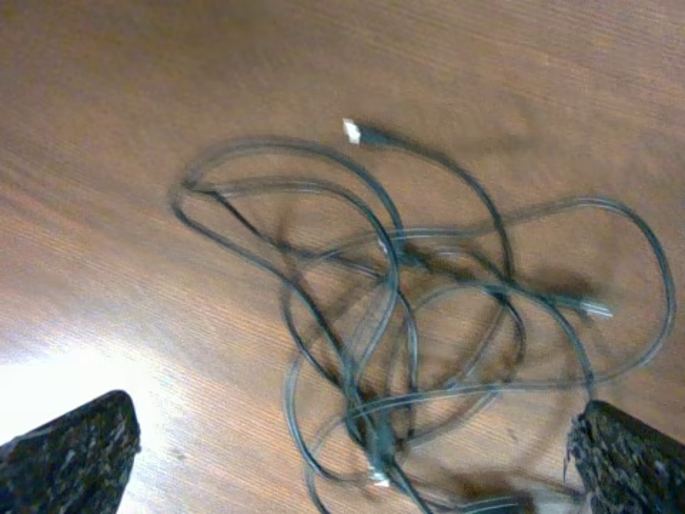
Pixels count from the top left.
Work out how much farther the spot at pixel (410, 379) lies from the camera than the spot at pixel (73, 486) does.
Options: 18.5 cm | 39.0 cm | 82.0 cm | 8.8 cm
-> 18.5 cm
How big is the depth gap between the spot at pixel (27, 239) and the spot at pixel (481, 370)?
Options: 3.6 cm | 5.4 cm | 8.3 cm
-> 5.4 cm
What's the spatial distance between the spot at pixel (410, 379) and the spot at pixel (481, 370)?
Options: 5.8 cm | 4.0 cm
-> 4.0 cm
What's the distance from my viewpoint to the spot at pixel (401, 59)?
Options: 14.0 cm | 27.4 cm | 53.8 cm
-> 27.4 cm
What's the spatial distance between the spot at pixel (401, 59) and the spot at pixel (73, 486)?
Options: 40.2 cm | 26.3 cm | 61.3 cm
-> 26.3 cm
